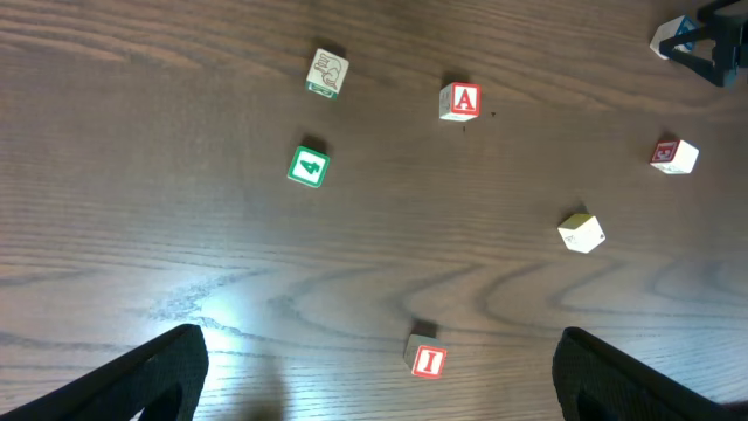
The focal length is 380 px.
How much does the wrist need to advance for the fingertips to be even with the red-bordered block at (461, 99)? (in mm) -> Close to 302 millimetres.
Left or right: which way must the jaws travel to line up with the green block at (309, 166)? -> The green block at (309, 166)? left.
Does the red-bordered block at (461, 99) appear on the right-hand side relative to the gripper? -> Yes
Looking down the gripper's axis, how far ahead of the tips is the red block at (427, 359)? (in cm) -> Roughly 19.9 centimetres.
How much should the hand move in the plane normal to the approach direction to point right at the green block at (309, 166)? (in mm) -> Shift 59 millimetres left and 40 millimetres down.
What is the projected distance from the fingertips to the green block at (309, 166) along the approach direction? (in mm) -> Around 246 millimetres to go.
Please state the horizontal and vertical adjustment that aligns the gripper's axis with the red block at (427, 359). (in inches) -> You'd move 1.9 inches right and 8.7 inches down.
